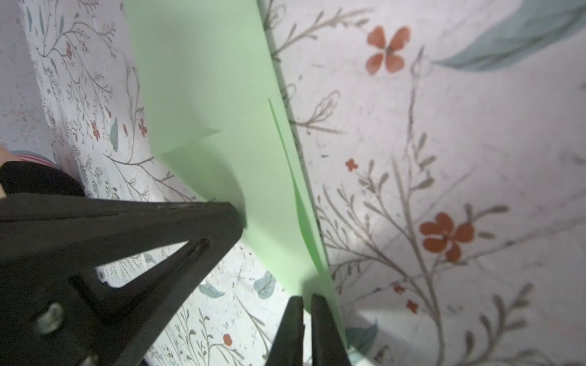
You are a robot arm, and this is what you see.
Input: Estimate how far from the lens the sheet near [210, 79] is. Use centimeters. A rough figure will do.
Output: 11 cm
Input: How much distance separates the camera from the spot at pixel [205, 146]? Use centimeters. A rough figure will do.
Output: 12 cm
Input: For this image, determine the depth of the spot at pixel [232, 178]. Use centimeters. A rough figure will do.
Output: 11 cm
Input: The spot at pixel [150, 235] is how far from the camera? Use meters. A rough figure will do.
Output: 0.09 m
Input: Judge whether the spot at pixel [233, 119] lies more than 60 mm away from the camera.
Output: yes
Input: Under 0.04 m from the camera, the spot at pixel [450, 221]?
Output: no
